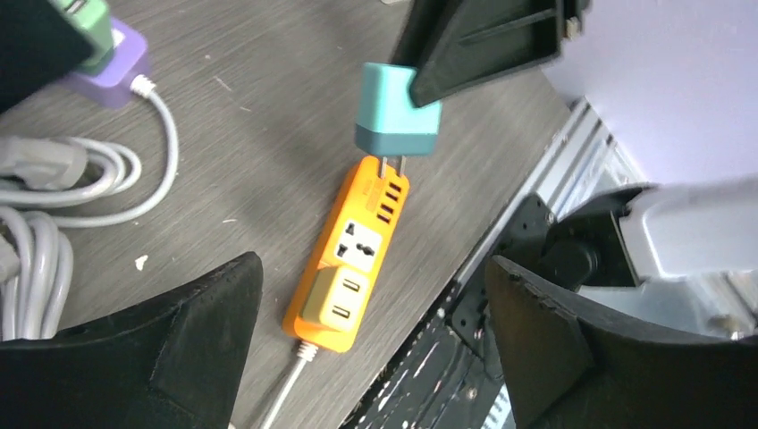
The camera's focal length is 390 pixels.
If a banner gradually covered the image from the bottom up, which of the purple power strip at (104, 88) or the green plug at (96, 22) would be hidden first? Answer: the purple power strip
Calling sorted(objects, key=lambda o: o.y) on pixel coordinates with y pointing down, which is last, the grey plug at (43, 161) or the green plug at (96, 22)? Answer: the grey plug
If objects were handed over in order from the top of the image to the bottom, which of the grey plug at (43, 161) or the purple power strip at (104, 88) would be handed over last? Answer: the grey plug
